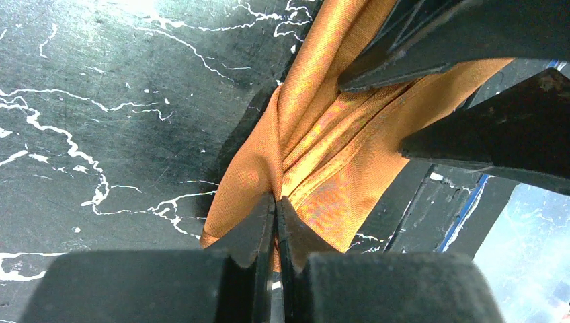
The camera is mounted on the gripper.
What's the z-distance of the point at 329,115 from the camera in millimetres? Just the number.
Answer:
156
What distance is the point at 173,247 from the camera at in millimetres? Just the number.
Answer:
160
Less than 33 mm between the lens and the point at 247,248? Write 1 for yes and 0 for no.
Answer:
0
